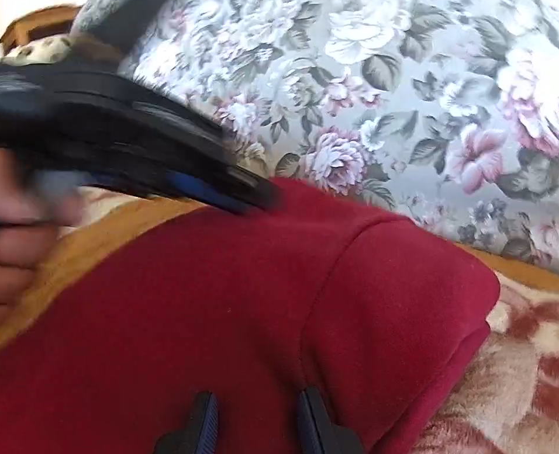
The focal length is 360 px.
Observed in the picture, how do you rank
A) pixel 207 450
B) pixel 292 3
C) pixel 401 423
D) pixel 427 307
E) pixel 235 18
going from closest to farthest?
pixel 207 450
pixel 401 423
pixel 427 307
pixel 292 3
pixel 235 18

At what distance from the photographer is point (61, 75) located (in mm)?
112

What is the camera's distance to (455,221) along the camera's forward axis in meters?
0.324

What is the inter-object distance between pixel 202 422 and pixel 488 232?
313mm

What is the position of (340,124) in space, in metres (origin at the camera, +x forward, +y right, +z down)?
(0.384, 0.066, -0.115)

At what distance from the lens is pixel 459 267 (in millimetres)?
147

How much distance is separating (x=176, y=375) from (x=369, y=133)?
1.048ft

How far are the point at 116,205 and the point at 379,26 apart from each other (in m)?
0.387

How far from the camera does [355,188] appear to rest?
383mm

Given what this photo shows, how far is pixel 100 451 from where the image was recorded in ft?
0.316

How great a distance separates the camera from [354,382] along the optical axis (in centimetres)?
11.3

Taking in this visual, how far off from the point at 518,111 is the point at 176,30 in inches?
21.03

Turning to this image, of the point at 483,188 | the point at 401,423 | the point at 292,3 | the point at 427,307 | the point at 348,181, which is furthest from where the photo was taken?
the point at 292,3

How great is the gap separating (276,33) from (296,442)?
480 millimetres

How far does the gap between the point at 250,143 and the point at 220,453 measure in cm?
40.0

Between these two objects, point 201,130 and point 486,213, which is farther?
point 486,213

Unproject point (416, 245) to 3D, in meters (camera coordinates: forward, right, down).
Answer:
(0.159, 0.063, 0.006)

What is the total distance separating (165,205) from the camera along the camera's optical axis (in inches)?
16.01

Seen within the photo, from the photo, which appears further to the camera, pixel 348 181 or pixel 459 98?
pixel 348 181

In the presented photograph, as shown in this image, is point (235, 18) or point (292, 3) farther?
point (235, 18)

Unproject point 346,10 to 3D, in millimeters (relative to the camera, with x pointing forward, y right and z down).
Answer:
(387, 85, -276)

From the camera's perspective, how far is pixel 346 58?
0.386 metres

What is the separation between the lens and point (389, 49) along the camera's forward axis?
0.359 m
